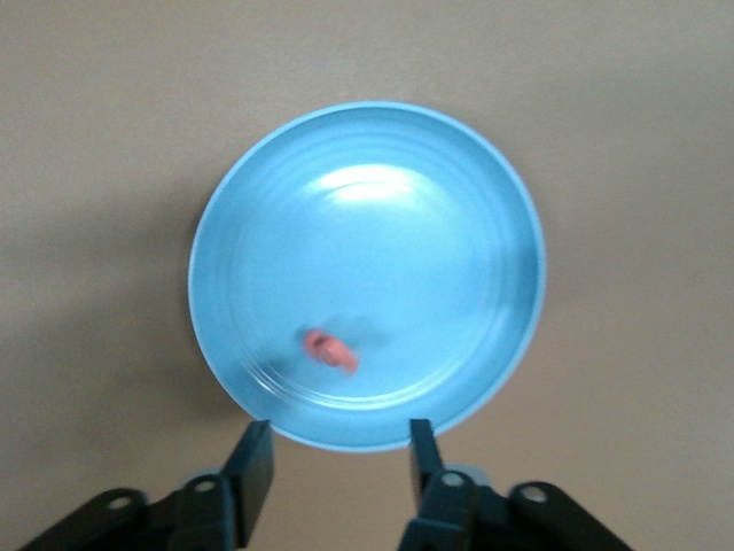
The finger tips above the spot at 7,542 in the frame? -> yes
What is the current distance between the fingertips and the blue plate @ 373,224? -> 12.6 centimetres
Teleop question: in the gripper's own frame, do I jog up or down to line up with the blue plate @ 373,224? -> up
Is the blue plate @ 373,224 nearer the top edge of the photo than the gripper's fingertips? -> yes
